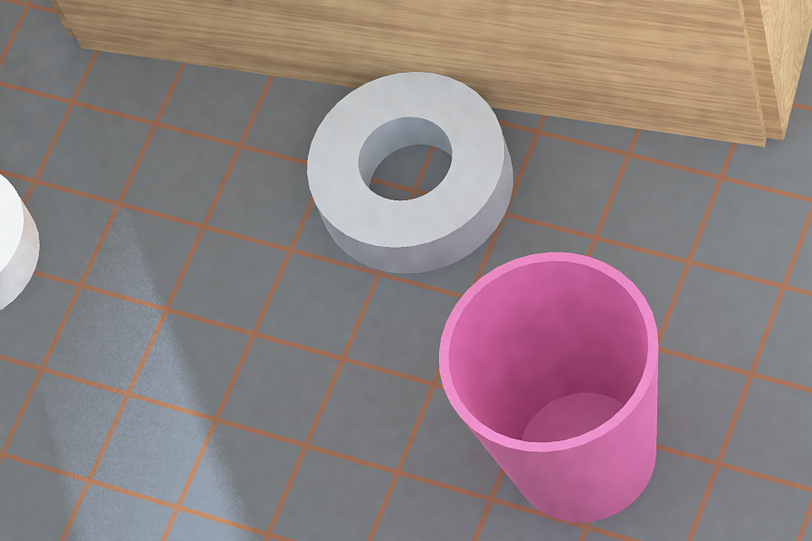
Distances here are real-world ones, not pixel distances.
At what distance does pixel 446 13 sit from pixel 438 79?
42mm

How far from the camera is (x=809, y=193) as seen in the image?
1072 mm

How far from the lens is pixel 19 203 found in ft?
3.626

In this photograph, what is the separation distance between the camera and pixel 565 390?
1048 millimetres

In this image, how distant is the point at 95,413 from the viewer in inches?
42.69

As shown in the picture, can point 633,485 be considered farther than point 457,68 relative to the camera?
No

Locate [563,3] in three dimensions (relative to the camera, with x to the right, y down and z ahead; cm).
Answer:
(5.0, -8.5, 103.3)

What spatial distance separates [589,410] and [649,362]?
0.266ft

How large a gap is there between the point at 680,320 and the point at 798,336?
0.039m

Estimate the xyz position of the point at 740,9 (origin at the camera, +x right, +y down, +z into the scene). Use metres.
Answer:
(0.104, -0.081, 1.009)

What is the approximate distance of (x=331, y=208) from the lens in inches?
42.57

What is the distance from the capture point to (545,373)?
1.037 meters

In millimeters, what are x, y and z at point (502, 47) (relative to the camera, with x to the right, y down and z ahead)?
(32, -73, 1070)

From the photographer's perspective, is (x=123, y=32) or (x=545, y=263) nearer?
(x=545, y=263)

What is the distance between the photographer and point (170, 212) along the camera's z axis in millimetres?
1115

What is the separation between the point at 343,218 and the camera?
3.539 ft

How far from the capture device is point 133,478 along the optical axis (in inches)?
42.14

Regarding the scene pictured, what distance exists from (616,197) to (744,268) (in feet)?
0.169

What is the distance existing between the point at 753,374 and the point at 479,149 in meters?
0.120
